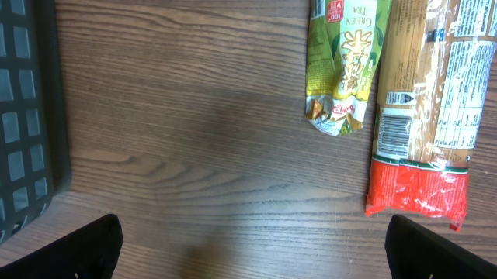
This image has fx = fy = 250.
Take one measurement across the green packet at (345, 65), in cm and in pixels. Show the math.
Physical size ≈ 6.1 cm
Edges: (307, 61), (375, 69)
Apparent size = √((375 - 307)² + (69 - 61)²) = 68 px
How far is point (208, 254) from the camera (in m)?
0.32
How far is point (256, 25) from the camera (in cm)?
24.3
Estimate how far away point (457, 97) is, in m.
0.19
